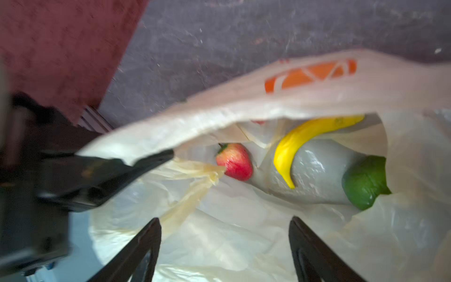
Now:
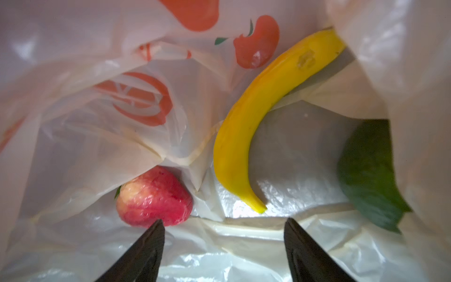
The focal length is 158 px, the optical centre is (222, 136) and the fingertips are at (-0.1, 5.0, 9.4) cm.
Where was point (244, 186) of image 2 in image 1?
[287, 172]
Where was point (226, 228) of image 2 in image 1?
[267, 194]
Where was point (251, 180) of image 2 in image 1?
[292, 170]
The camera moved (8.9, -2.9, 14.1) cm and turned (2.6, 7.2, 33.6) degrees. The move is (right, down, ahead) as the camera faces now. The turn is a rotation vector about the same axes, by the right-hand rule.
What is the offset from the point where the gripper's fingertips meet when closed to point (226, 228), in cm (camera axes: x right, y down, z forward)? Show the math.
Match in image 1: (267, 194)
Lens distortion: small
With the camera's turn undone = (267, 194) rotated by (-2.6, -7.2, -33.6) degrees = (273, 171)
Parallax in y = 171 - 228 = -57 px
Pixels from centre = 171 - 136 = 35 px
Depth = (focal length · move down - pixels from centre · move ahead) / parallax = (158 · (-2.9) - 35 · 14.1) / (-57) = (-458.2 - 493.5) / (-57) = -951.7 / (-57) = 16.7 cm
Right of the camera ≈ 0.3 cm
Down from the camera ≈ 9.0 cm
From the fingertips = (right, down, depth) - fingertips = (0.3, 9.0, 16.7) - (-0.1, 5.0, 9.4) = (0.4, 4.0, 7.3) cm
Between the fingers? no
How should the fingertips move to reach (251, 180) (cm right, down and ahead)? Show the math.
Match in image 1: (292, 170)
Lens distortion: small, but non-square pixels can throw off triangulation
Depth by eye ≈ 15.7 cm
Right of the camera ≈ 2.9 cm
Down from the camera ≈ 4.1 cm
From the fingertips = (right, down, depth) - fingertips = (2.9, 4.1, 15.7) - (-0.1, 5.0, 9.4) = (3.0, -0.9, 6.3) cm
Between the fingers? no
